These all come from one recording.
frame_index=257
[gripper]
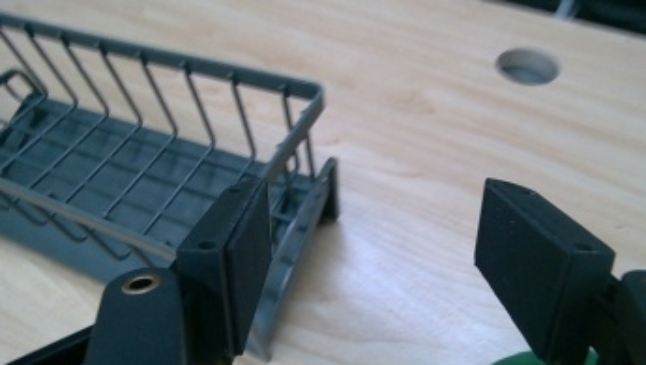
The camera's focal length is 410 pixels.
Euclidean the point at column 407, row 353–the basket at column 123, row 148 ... 21.6 cm
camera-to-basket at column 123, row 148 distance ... 27.2 cm
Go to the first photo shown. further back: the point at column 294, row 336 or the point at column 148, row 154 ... the point at column 148, row 154
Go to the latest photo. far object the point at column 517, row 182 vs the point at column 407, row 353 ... the point at column 517, row 182
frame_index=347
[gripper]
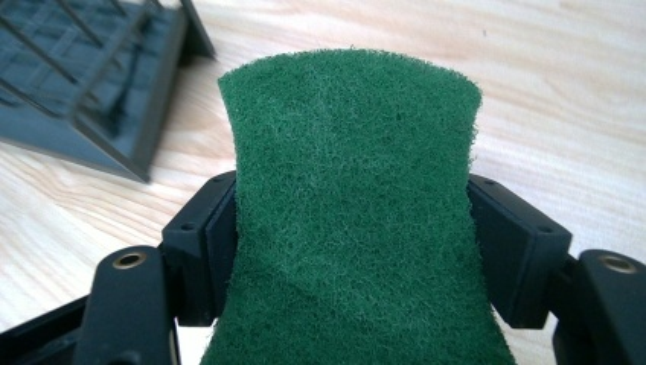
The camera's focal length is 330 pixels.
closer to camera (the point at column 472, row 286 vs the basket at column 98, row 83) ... the point at column 472, row 286
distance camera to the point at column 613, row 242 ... 14.6 cm
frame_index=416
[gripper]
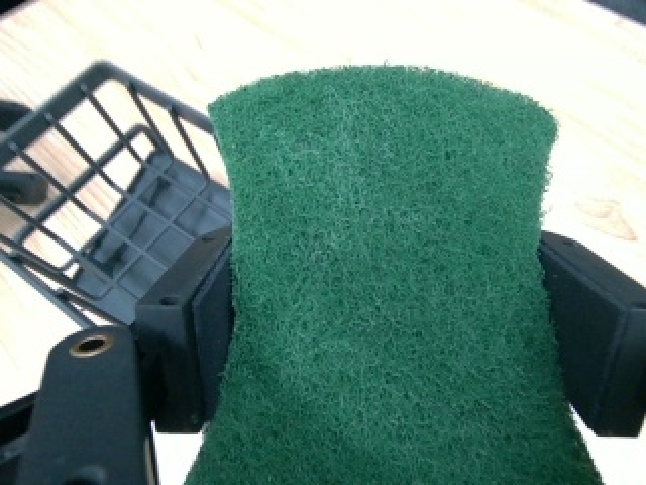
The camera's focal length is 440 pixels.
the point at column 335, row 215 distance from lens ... 8.1 cm
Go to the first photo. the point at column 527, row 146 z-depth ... 27.5 cm
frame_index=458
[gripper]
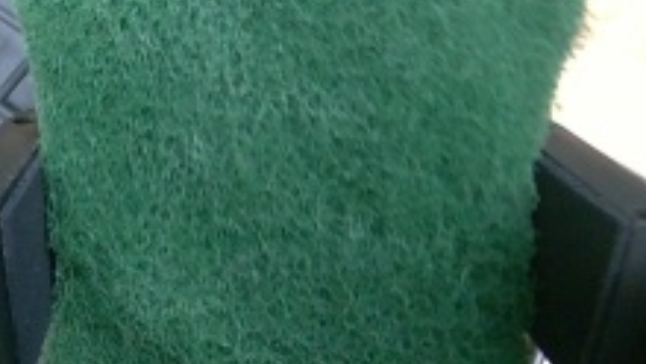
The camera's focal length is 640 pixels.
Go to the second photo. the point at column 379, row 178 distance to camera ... 8.1 cm
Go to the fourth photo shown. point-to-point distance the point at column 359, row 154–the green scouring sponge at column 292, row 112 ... 1.0 cm
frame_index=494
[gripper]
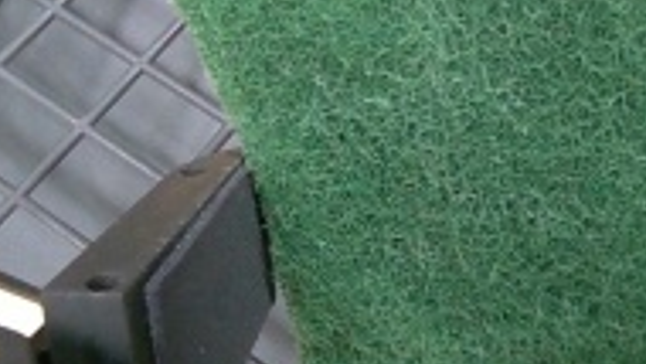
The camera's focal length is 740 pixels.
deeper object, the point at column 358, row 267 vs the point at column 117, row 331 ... the point at column 358, row 267
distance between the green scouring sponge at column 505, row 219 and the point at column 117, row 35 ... 14.4 cm
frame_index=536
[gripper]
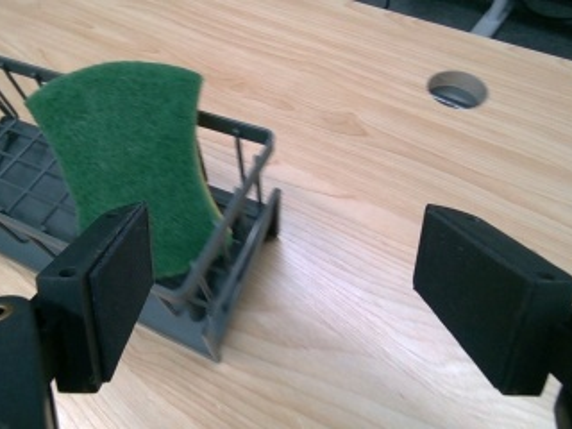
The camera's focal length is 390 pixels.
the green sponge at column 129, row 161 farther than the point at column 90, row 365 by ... 10.3 cm
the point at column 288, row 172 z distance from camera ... 30.0 cm
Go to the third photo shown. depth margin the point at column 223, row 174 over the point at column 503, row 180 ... 21.1 cm
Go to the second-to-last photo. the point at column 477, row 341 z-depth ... 8.8 cm
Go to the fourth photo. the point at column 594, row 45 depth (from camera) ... 23.9 cm
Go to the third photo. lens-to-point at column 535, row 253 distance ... 8.5 cm
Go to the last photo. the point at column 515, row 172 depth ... 30.0 cm
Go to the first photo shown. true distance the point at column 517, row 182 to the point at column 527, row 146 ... 3.4 cm
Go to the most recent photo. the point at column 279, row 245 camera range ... 26.6 cm
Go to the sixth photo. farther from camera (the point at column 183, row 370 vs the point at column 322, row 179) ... the point at column 322, row 179
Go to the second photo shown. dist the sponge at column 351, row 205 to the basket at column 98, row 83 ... 13.4 cm
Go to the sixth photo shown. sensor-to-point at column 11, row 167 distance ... 26.1 cm
